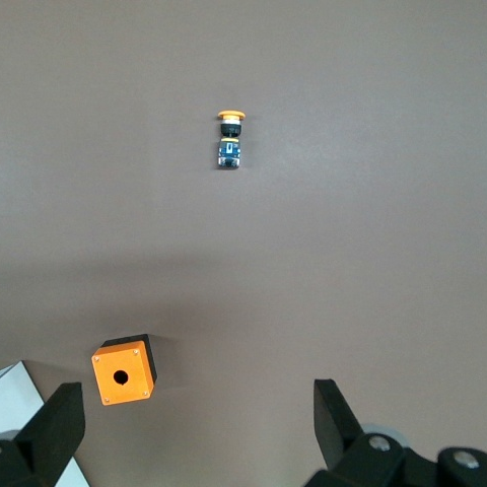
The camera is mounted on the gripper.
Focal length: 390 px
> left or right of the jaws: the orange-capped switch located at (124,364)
left
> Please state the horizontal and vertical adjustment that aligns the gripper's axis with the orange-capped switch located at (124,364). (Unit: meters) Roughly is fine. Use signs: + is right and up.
[-0.13, -0.16]
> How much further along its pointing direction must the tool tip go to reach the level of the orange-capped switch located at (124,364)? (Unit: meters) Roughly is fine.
0.39
